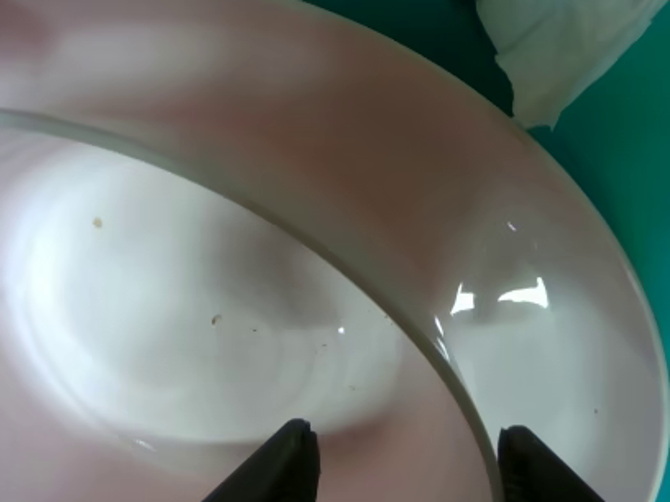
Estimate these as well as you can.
camera range to the spot at (25,95):
9.4 centimetres
range to the spot at (529,214):
8.9 centimetres
straight-line distance the spot at (132,310) to the spot at (25,95):
4.7 centimetres
the spot at (485,194) distance from the spot at (345,192):
2.6 centimetres
depth at the spot at (345,192):
9.9 centimetres
